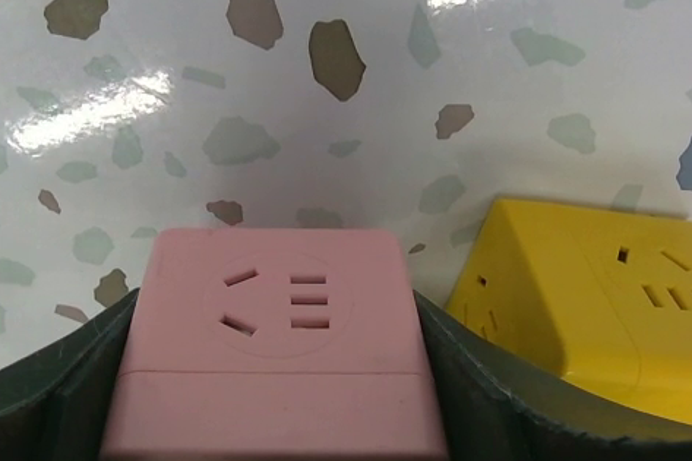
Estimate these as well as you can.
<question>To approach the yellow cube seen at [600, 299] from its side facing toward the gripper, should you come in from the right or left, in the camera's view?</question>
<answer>left</answer>
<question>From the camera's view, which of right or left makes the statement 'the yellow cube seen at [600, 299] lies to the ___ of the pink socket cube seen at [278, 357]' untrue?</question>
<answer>left</answer>
